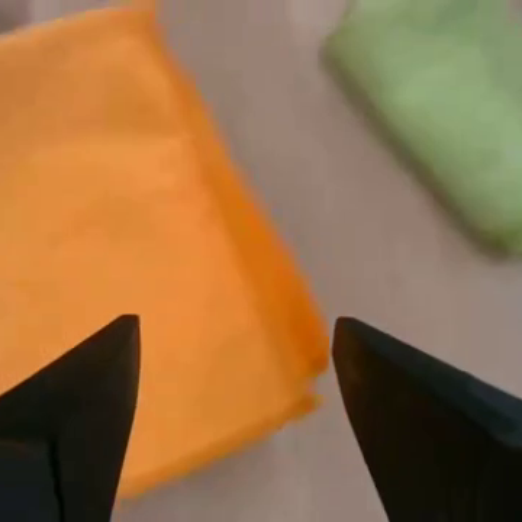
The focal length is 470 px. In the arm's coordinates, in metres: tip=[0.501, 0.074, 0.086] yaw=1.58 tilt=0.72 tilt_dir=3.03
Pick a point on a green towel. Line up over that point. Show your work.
Green towel: at (470, 96)
Where the gripper would land: (204, 381)
Error right in the image ~ 0.139 m
Error up in the image ~ 0.148 m
Image right, in the arm's axes = (cos(yaw), sin(yaw)) = (cos(1.58), sin(1.58)) = (-0.009, 1.000)
Image up, in the arm's axes = (-sin(yaw), cos(yaw)) = (-1.000, -0.009)
Move = error right * image right + error up * image up = 0.139 * (-0.009, 1.000) + 0.148 * (-1.000, -0.009) = (-0.149, 0.138) m
Goal = tip + move = (0.501, 0.074) + (-0.149, 0.138) = (0.352, 0.212) m
Distance to move = sqrt((-0.149)**2 + 0.138**2) = 0.203 m
Lined up to begin with (within 0.02 m)? 0.203 >= 0.02, so no
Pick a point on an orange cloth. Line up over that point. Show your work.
Orange cloth: at (32, 203)
Where the gripper would land: (204, 381)
Error right in the image ~ -0.076 m
Error up in the image ~ 0.076 m
Image right, in the arm's axes = (cos(yaw), sin(yaw)) = (cos(1.58), sin(1.58)) = (-0.009, 1.000)
Image up, in the arm's axes = (-sin(yaw), cos(yaw)) = (-1.000, -0.009)
Move = error right * image right + error up * image up = -0.076 * (-0.009, 1.000) + 0.076 * (-1.000, -0.009) = (-0.075, -0.077) m
Goal = tip + move = (0.501, 0.074) + (-0.075, -0.077) = (0.426, -0.003) m
Distance to move = sqrt((-0.075)**2 + (-0.077)**2) = 0.107 m
Lined up to begin with (within 0.02 m)? 0.107 >= 0.02, so no
